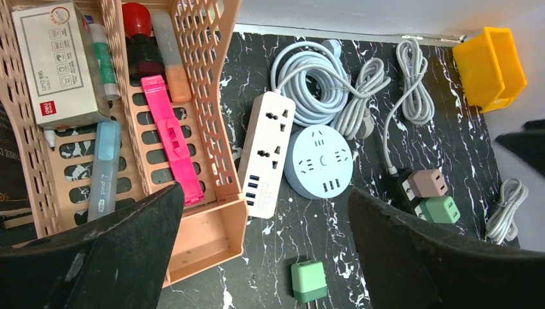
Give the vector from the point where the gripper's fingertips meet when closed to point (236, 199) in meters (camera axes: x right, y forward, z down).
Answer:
(-0.029, 0.130, 0.024)

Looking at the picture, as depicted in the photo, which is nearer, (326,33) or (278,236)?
(278,236)

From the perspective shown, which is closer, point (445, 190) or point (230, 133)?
point (230, 133)

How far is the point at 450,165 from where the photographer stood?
587 mm

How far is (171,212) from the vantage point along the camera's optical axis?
0.133 metres

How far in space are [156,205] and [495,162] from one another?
824mm

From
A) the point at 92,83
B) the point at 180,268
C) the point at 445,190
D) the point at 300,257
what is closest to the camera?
the point at 92,83

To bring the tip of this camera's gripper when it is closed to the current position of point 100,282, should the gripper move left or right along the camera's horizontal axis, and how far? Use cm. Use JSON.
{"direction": "left", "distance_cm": 4.5}

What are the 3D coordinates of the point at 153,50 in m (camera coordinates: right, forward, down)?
(-0.128, 0.310, -0.120)

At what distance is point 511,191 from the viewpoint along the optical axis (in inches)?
25.19

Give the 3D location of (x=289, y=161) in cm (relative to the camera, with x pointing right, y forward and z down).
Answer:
(3.0, 38.4, 0.7)

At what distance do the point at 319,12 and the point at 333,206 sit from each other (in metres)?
0.311

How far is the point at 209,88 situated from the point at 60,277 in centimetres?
24.5

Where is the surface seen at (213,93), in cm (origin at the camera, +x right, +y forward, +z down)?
(-5.4, 28.0, -6.4)

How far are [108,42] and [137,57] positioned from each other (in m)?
0.043

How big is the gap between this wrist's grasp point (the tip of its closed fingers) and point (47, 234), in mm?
194

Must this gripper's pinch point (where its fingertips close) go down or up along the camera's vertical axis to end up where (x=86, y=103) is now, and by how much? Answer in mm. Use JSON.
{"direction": "up", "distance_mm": 68}

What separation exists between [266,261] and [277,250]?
0.022m

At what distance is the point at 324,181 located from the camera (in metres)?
0.396

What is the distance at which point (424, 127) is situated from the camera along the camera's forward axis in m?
0.569

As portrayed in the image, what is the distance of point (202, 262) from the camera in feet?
1.037

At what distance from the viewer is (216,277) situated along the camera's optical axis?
337 millimetres

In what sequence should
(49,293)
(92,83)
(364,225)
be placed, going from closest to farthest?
1. (49,293)
2. (364,225)
3. (92,83)

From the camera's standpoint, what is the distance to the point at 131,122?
261 millimetres

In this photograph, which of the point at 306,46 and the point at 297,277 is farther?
the point at 306,46

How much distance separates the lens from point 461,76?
663 mm

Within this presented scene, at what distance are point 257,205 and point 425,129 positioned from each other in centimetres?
42.7
